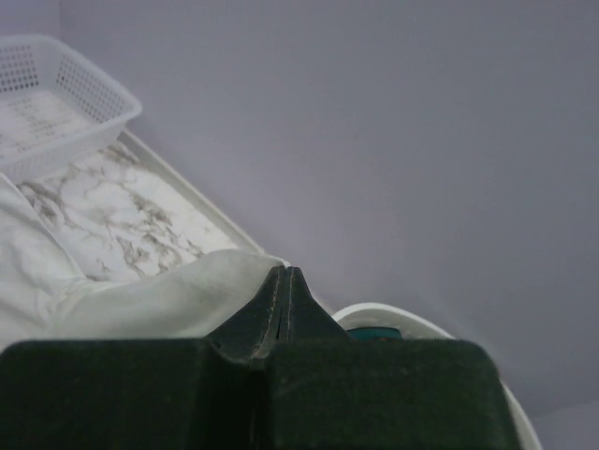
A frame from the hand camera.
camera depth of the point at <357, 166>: 586 millimetres.
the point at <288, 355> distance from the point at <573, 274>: 606 millimetres.
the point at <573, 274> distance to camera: 505 millimetres.
